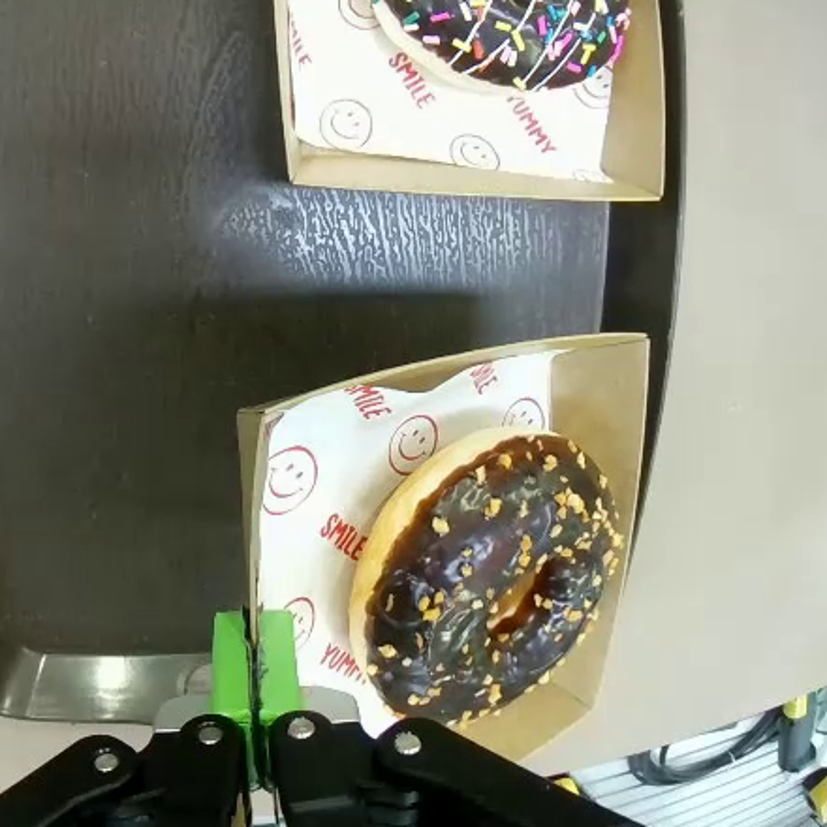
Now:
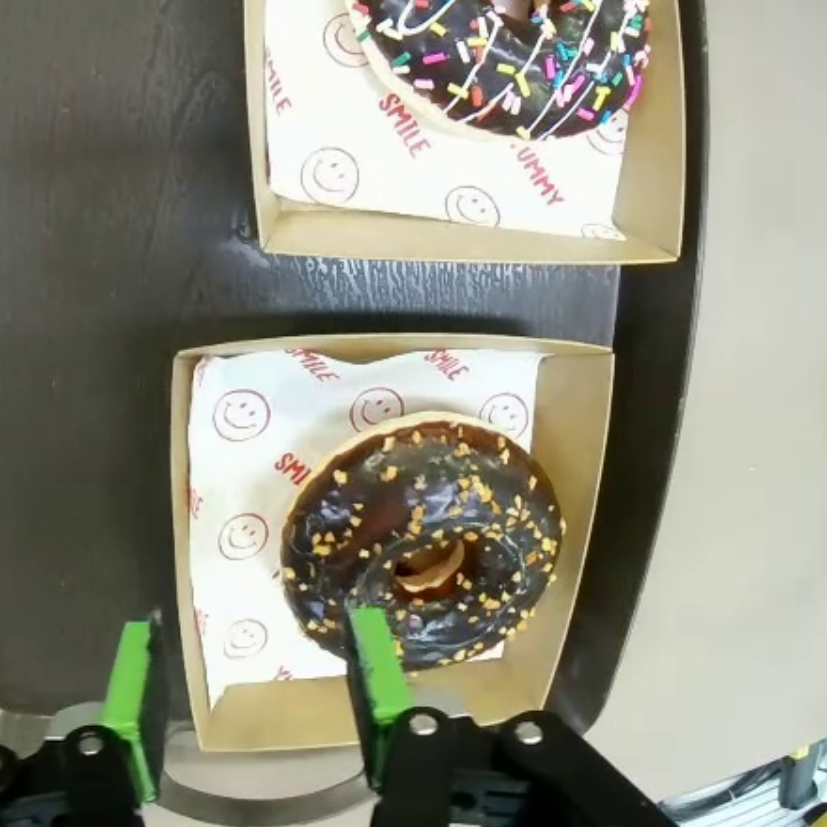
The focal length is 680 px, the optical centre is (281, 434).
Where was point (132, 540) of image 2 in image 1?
[160, 469]
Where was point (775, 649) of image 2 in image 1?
[769, 588]
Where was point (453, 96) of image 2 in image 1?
[457, 50]
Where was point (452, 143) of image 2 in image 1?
[455, 96]
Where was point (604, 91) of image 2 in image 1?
[590, 47]
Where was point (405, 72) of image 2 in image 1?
[414, 29]
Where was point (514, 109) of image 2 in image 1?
[510, 62]
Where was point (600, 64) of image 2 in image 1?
[586, 24]
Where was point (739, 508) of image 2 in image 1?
[729, 444]
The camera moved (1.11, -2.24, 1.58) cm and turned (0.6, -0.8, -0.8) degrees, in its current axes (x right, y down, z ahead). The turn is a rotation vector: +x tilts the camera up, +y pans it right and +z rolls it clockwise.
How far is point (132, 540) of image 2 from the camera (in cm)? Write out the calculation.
Same point in image 1: (160, 469)
Lens distortion: small
Corrected for the turn = (160, 469) rotated by (-0.6, 0.8, 0.8) degrees = (169, 474)
Disparity in y = 474 - 540 = -66 px
Pixels from centre = 474 - 434 = 40 px
Depth = (focal length × move down - pixels from centre × move ahead) / disparity = (680 × (-2.24) - 40 × 1.58) / (-66) = (-1523.2 - 63.2) / (-66) = -1586.4 / (-66) = 24.0 cm
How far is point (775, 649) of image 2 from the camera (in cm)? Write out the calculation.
Same point in image 1: (769, 588)
Lens distortion: too large to triangulate
Estimated depth ≈ 29.0 cm
